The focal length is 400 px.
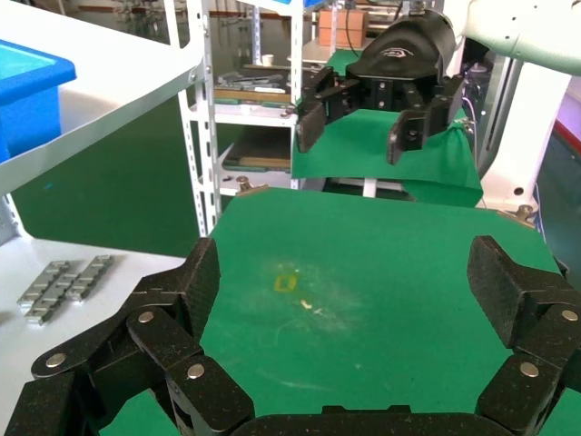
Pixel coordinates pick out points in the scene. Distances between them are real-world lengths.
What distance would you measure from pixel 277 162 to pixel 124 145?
162.0 cm

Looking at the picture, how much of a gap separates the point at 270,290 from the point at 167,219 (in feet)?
5.749

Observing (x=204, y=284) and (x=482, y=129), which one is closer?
(x=204, y=284)

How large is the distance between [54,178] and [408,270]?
2585mm

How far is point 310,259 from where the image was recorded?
0.644 m

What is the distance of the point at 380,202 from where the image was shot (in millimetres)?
802

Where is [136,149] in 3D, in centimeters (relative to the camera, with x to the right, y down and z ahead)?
(-112.2, -50.2, 296.8)

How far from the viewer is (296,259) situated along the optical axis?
64.3cm

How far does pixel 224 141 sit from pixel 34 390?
3.006m

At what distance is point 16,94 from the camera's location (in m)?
0.299

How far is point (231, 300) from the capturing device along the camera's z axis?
56.4cm

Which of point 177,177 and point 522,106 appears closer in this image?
point 522,106

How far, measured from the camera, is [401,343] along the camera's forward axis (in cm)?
50.1

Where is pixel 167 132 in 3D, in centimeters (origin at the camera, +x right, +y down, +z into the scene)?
(-98.6, -69.2, 325.6)

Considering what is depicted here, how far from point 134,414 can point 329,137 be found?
1111 mm

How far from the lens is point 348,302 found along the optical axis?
565 millimetres

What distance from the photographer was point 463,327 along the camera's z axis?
20.73 inches

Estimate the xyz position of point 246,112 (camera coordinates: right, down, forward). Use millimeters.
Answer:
(-178, -434, 1641)

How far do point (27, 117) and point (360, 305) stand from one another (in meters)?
0.438

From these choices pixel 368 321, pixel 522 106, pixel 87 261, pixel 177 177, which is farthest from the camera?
pixel 177 177

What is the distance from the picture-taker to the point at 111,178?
2.588 metres

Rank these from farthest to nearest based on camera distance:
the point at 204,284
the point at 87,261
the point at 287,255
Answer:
the point at 87,261 > the point at 287,255 > the point at 204,284
